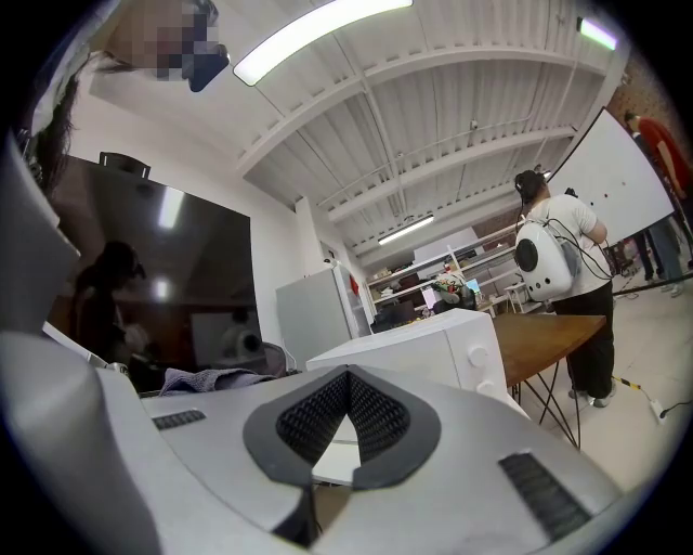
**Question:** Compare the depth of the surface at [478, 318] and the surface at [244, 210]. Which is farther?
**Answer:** The surface at [244, 210]

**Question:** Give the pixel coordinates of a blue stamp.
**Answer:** No blue stamp in view

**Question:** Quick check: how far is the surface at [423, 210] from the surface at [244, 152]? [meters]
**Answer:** 3.50 metres

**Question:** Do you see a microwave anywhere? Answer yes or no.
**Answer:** Yes

